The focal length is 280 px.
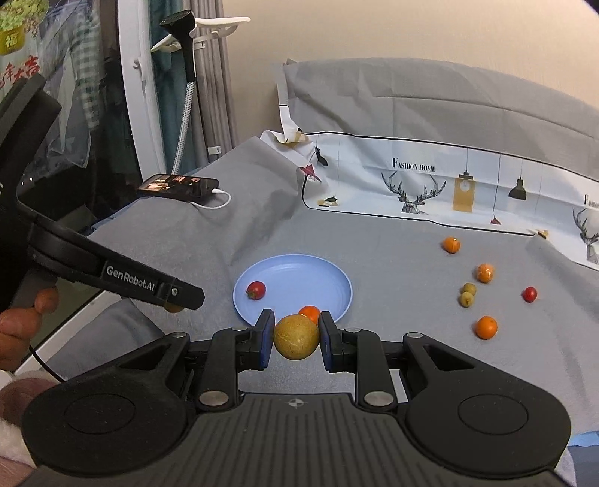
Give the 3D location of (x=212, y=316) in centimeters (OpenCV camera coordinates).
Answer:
(-13.7, 10.5, 42.5)

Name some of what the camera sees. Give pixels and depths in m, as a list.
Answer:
- yellow-brown fruit [295, 336]: 0.116 m

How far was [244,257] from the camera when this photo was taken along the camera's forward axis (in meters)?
0.544

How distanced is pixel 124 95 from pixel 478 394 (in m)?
1.349

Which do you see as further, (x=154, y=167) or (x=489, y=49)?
(x=154, y=167)

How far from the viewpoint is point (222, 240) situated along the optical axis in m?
0.502

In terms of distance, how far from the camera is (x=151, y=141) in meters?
1.046

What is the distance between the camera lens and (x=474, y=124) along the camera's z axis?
23.04 inches

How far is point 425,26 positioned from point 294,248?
0.837 m

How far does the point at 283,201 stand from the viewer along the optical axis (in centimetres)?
65.3

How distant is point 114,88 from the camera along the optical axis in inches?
39.71

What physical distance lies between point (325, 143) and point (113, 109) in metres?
1.164

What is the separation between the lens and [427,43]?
2.127 feet

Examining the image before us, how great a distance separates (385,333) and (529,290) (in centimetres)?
33.2

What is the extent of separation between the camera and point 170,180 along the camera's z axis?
1.676 ft

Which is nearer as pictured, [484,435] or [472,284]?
[484,435]

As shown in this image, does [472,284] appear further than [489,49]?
No

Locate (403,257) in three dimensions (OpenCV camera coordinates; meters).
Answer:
(0.222, 0.013, 0.564)
